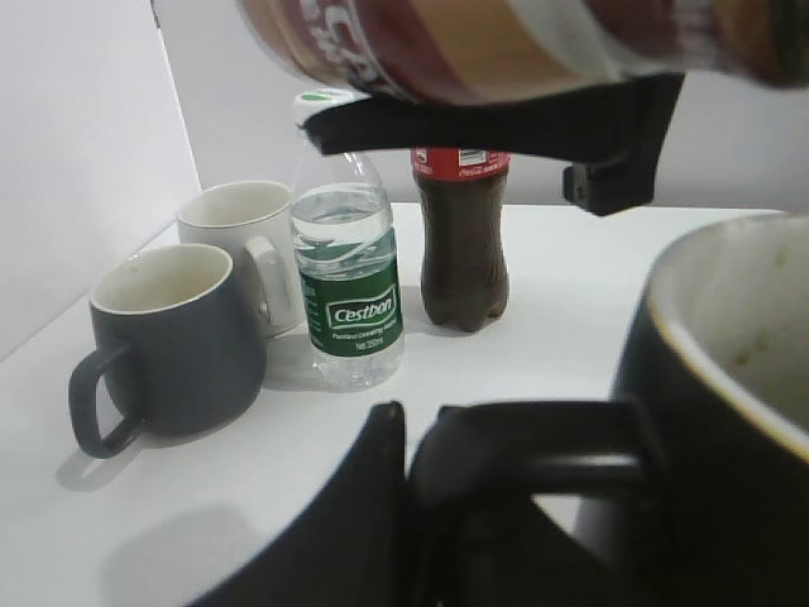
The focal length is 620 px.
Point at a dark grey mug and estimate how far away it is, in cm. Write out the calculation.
Position in the image: (166, 343)
Edge pixels: (74, 368), (258, 321)
Size in pixels = √((258 − 74)² + (368 − 321)²) = 190 px
Actual size ≈ 10.0 cm
Depth = focal length × actual size / size in pixels = 620 × 10.0 / 190 = 32.6 cm
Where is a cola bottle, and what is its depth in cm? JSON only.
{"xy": [462, 242], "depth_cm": 40.2}
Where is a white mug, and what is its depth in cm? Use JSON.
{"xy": [247, 247], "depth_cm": 40.4}
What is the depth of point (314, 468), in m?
0.332
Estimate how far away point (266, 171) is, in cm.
68.0
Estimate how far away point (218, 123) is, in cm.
66.0
